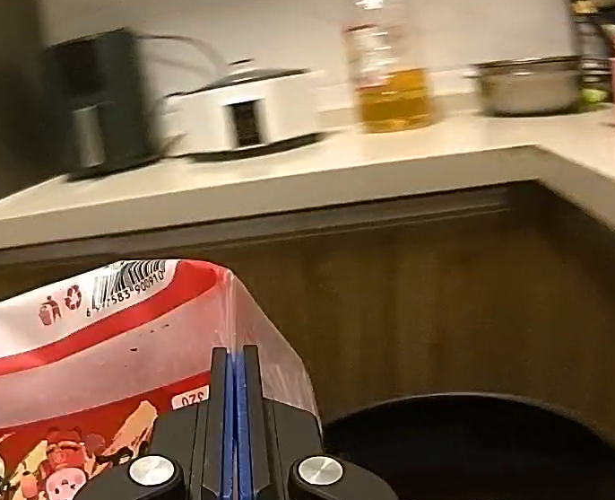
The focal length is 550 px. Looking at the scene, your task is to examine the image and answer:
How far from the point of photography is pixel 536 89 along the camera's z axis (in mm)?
977

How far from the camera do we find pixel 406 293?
0.789 metres

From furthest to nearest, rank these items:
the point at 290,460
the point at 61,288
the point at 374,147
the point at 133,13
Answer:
the point at 133,13
the point at 374,147
the point at 61,288
the point at 290,460

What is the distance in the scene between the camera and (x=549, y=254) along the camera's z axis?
0.755m

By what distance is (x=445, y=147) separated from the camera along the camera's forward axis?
76.0 cm

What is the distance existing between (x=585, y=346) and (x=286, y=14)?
963 millimetres

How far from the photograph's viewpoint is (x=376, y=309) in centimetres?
79.9

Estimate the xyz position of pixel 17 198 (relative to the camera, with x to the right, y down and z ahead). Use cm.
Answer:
(-56.1, -9.8, 95.3)

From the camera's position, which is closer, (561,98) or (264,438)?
(264,438)

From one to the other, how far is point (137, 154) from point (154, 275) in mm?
1016

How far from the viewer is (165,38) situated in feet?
4.004

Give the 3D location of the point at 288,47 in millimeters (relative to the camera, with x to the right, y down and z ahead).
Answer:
(-37, -472, 1216)

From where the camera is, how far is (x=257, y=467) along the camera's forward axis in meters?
0.086

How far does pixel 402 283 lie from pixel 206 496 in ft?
2.368

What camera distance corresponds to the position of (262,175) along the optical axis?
0.763m

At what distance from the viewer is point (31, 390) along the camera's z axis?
14.8 centimetres

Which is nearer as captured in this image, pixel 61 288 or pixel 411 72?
pixel 61 288

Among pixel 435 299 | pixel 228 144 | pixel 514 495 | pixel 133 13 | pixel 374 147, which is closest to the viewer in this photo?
pixel 514 495

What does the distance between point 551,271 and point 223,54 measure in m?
0.882

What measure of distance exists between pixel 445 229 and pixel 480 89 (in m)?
0.466

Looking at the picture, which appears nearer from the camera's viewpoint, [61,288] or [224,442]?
[224,442]

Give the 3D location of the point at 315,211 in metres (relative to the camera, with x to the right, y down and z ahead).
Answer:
(0.011, -0.054, 0.762)

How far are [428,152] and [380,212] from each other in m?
0.107
